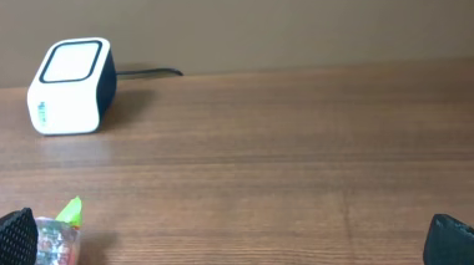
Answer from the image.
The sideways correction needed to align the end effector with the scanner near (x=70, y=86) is 8 inches left.
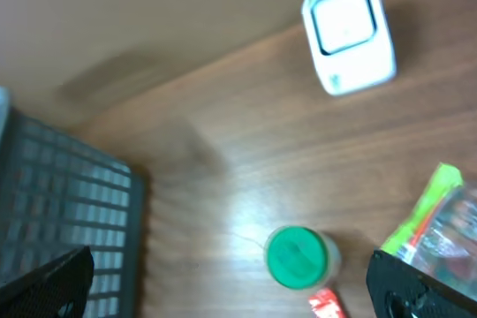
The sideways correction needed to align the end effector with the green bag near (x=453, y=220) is 9 inches right.
